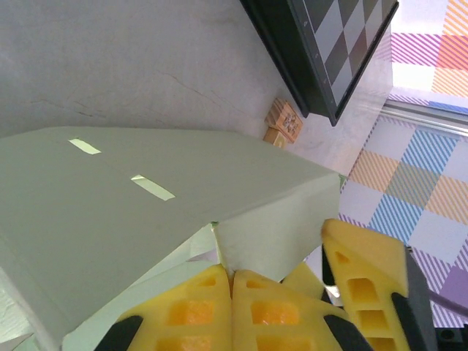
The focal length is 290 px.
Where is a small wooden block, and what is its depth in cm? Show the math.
Location: (281, 118)
Opposite edges: (277, 130), (293, 109)
Size in the image = sqrt((293 - 277)**2 + (130 - 109)**2) = 26 px
Real size ~ 3.0 cm
Depth = focal length * real size / size in the image = 290 * 3.0 / 26 = 33.5 cm
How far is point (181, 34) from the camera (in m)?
0.193
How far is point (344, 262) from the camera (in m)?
0.120
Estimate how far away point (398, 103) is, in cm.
70.5
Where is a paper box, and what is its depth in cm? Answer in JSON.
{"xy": [99, 202], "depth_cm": 10.1}
